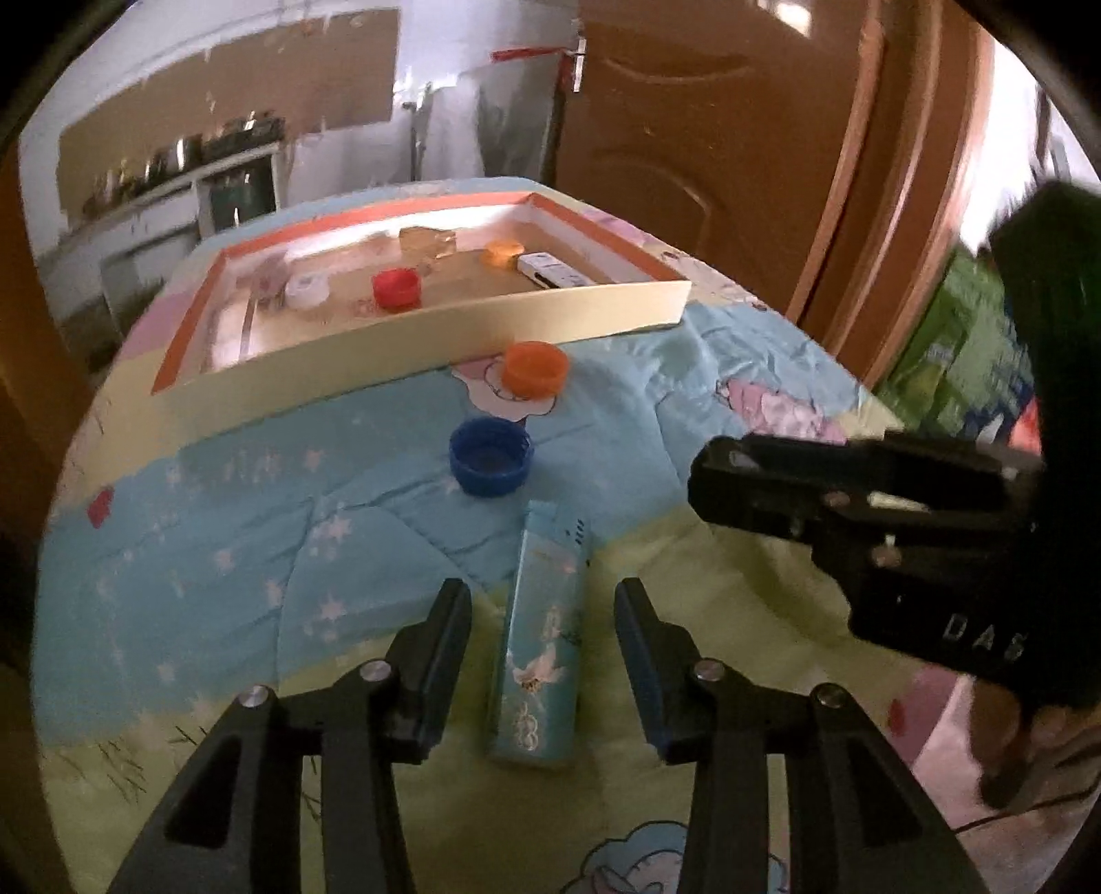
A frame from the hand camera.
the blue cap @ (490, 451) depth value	160 mm
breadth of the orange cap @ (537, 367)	29 mm
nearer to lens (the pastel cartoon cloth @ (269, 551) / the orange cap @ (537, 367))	the pastel cartoon cloth
